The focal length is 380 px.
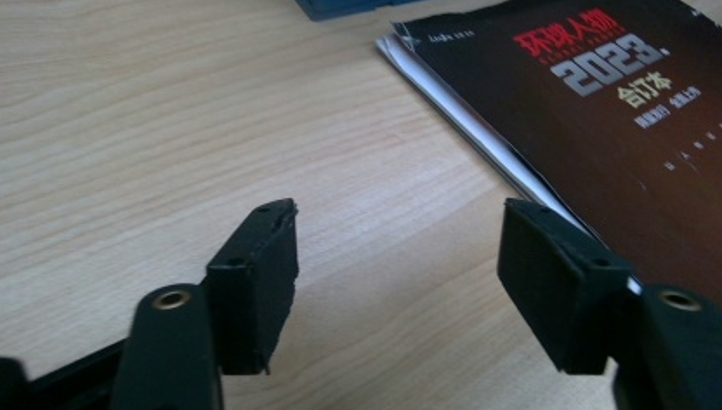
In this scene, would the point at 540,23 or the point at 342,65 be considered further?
the point at 540,23

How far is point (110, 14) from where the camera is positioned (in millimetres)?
176

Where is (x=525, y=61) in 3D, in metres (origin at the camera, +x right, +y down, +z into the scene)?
(0.083, -0.072, 0.188)

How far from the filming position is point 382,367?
110 mm

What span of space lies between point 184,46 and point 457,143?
0.131 m

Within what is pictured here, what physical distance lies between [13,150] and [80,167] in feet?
0.081

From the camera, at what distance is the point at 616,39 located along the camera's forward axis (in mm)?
212

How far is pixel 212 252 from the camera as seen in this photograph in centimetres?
12.1

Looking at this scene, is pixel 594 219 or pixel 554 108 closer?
pixel 594 219

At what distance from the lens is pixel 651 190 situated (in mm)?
154

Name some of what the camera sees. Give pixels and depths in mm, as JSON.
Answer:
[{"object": "magazine", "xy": [604, 110], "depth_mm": 177}]

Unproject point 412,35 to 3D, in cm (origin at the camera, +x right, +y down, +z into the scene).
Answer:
(2.5, -8.1, 18.0)

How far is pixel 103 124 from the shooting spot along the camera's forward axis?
142mm

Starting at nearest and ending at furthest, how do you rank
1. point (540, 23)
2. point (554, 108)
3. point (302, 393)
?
1. point (302, 393)
2. point (554, 108)
3. point (540, 23)

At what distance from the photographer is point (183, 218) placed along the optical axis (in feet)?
0.415

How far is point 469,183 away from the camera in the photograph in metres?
0.151

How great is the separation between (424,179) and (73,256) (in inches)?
4.78

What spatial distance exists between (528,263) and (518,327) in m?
0.049
